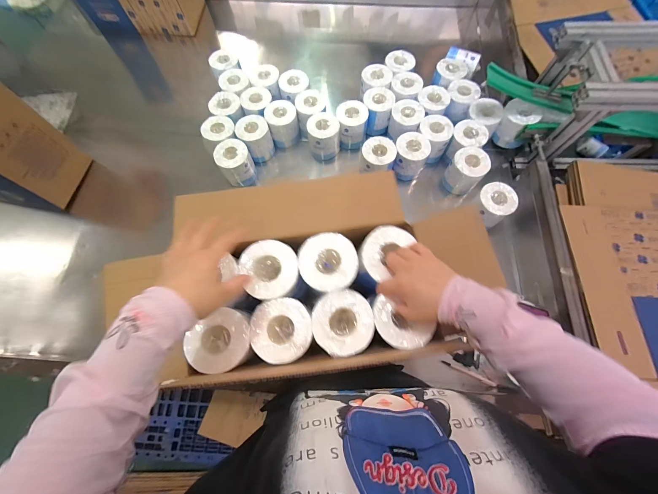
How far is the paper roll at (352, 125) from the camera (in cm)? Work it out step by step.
Endpoints: (352, 100), (352, 150)
Actual span ≈ 16.2 cm
Span in the image = 150 − 100 = 50 px
Focal length ≈ 280 px
Distance from the camera = focal length × actual span / span in the image = 280 × 16.2 / 50 = 90.7 cm
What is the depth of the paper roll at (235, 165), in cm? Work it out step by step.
Endpoints: (225, 139), (245, 186)
Actual span ≈ 15.7 cm
Span in the image = √((245 − 225)² + (186 − 139)²) = 51 px
Distance from the camera = focal length × actual span / span in the image = 280 × 15.7 / 51 = 86.2 cm
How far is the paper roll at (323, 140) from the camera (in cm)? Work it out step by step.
Endpoints: (323, 112), (323, 162)
Actual span ≈ 15.9 cm
Span in the image = 162 − 112 = 50 px
Distance from the camera = focal length × actual span / span in the image = 280 × 15.9 / 50 = 89.0 cm
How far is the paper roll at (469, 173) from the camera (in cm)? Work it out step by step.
Endpoints: (483, 149), (447, 191)
Actual span ≈ 16.1 cm
Span in the image = √((483 − 447)² + (191 − 149)²) = 55 px
Distance from the camera = focal length × actual span / span in the image = 280 × 16.1 / 55 = 82.0 cm
